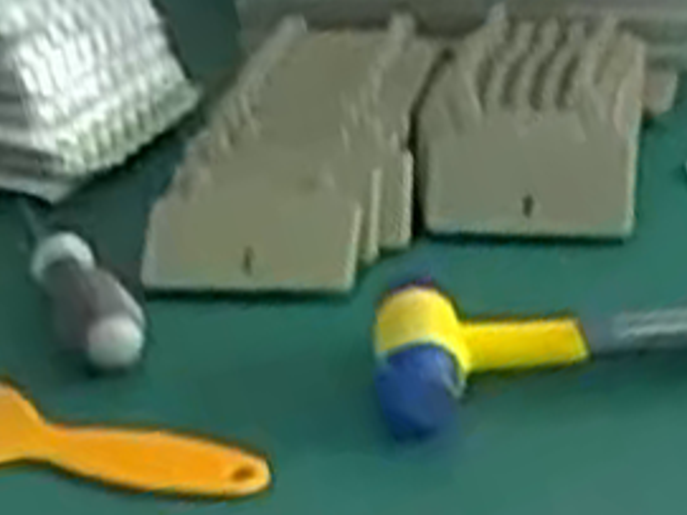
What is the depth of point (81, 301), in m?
0.727
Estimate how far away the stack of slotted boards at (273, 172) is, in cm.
82.5
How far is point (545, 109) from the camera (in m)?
0.820
